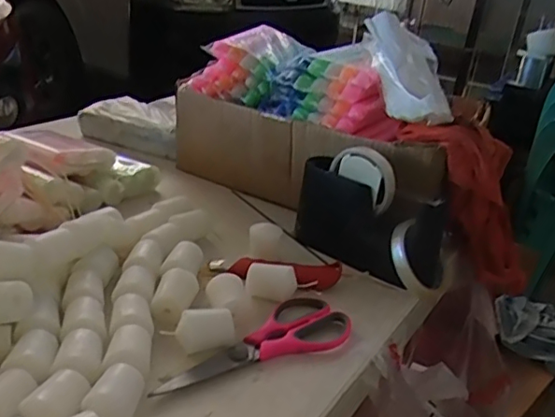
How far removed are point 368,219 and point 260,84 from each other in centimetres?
27.6

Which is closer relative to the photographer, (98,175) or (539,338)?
(98,175)

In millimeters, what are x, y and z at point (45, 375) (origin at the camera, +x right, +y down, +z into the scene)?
(-185, 133, 445)

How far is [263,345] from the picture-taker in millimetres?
514

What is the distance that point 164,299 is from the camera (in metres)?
0.537

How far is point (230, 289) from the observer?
21.68 inches

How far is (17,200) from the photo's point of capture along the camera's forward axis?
2.130ft

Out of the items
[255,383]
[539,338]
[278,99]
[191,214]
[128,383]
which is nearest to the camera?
[128,383]

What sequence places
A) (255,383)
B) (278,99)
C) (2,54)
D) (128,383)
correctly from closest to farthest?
1. (128,383)
2. (255,383)
3. (278,99)
4. (2,54)

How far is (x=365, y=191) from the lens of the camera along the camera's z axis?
65.1 cm

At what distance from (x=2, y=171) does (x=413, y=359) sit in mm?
602

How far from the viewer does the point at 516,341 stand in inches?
41.80

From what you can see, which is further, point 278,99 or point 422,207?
point 278,99

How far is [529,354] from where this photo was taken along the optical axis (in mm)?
1055

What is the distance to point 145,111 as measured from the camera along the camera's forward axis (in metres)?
1.032

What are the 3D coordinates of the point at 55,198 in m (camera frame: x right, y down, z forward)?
(-0.270, -0.012, 0.679)

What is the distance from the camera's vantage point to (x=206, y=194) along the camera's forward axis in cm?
87.4

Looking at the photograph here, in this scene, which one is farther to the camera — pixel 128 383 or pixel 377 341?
pixel 377 341

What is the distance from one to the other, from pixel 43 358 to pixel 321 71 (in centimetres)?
48.4

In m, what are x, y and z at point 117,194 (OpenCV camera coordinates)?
(-0.223, -0.019, 0.777)

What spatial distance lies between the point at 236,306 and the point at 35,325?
0.182 m

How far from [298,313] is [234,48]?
1.415 ft

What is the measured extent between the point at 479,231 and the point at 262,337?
32.5 centimetres
